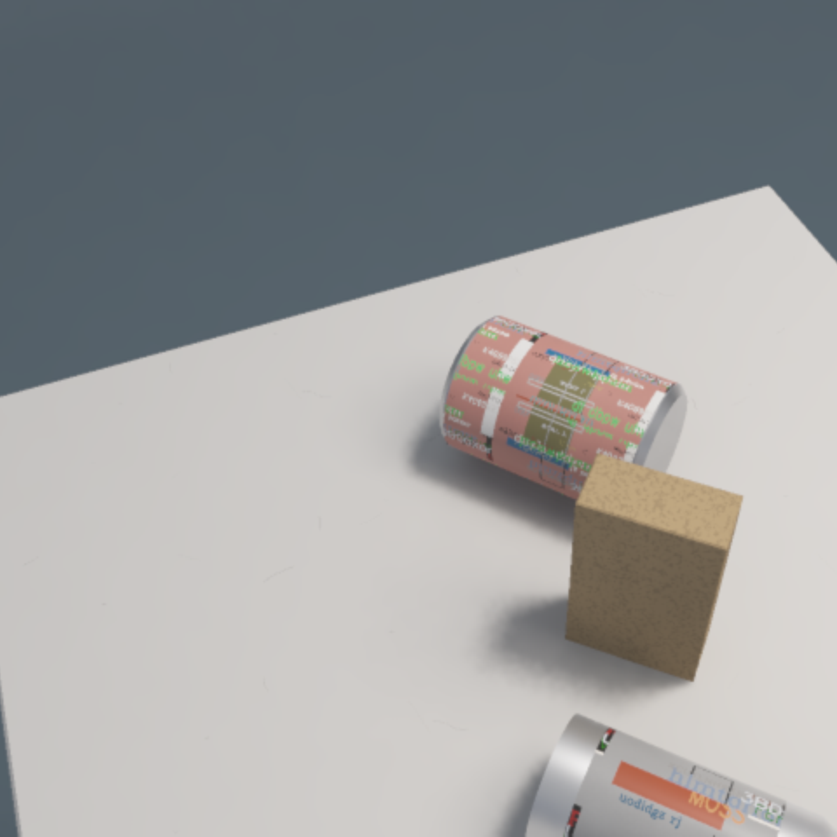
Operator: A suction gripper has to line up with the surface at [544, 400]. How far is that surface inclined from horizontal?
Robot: 32 deg.
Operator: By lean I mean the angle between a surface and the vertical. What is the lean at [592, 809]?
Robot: 57 deg.
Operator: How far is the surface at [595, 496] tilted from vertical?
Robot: 90 deg.
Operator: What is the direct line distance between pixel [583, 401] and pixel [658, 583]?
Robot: 10.7 cm.
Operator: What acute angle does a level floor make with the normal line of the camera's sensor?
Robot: 49 deg.
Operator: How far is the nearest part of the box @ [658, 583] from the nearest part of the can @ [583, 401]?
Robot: 3.1 cm.
